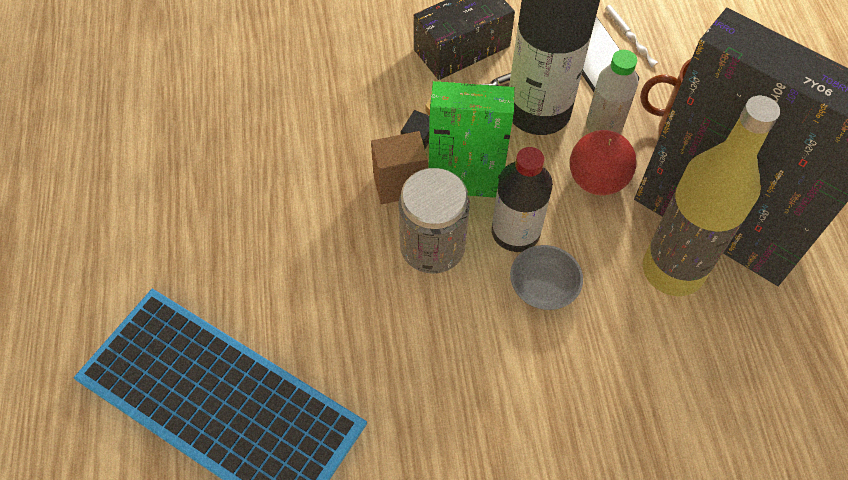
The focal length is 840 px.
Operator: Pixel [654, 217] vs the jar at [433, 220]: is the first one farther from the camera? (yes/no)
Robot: Yes.
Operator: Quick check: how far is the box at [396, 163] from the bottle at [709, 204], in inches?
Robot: 14.0 in.
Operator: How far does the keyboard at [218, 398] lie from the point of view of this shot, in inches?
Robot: 35.9 in.
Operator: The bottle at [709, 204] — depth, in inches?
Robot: 32.8 in.
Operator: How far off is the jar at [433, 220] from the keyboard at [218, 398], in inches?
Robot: 11.9 in.
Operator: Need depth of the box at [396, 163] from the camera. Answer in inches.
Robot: 39.0 in.
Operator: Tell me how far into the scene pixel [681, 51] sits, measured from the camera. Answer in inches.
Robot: 46.8 in.
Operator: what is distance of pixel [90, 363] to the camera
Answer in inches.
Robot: 36.7 in.
